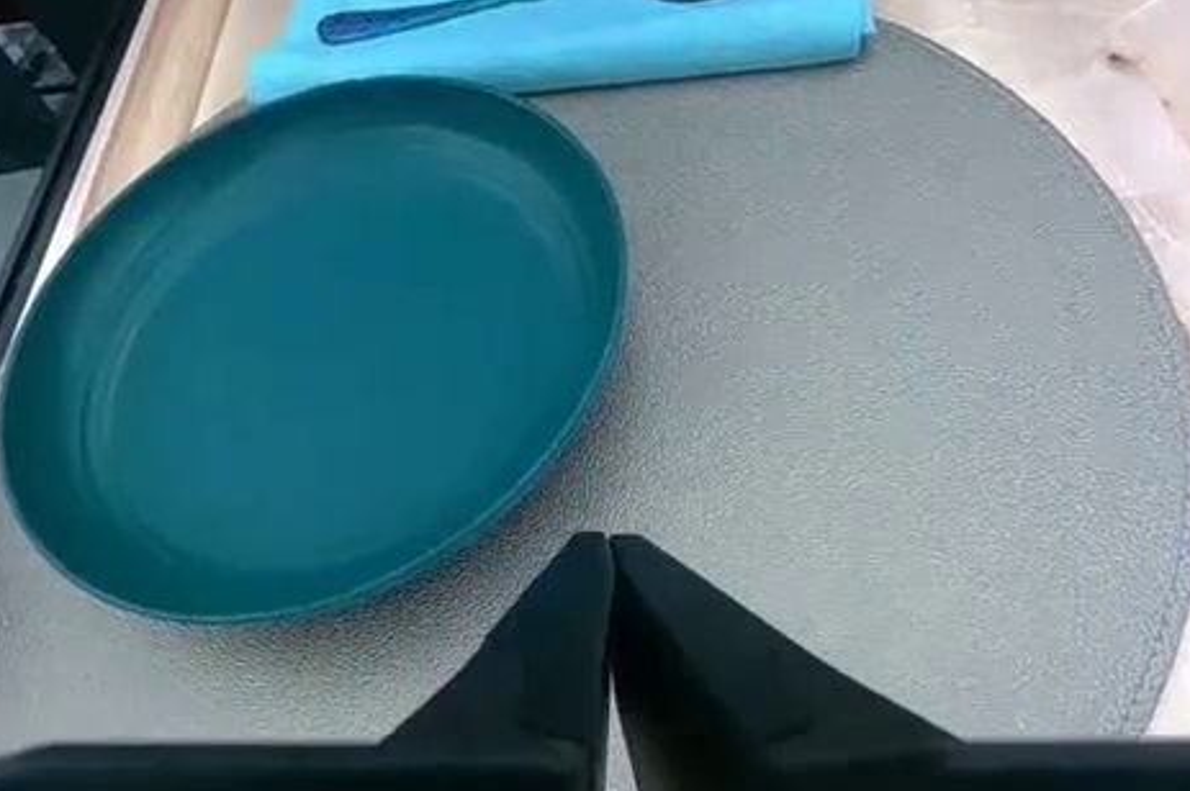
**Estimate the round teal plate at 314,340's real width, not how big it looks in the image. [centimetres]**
19.4

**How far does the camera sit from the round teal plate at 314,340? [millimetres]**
273

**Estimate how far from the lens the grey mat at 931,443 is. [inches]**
8.6

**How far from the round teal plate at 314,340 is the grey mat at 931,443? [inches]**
7.4

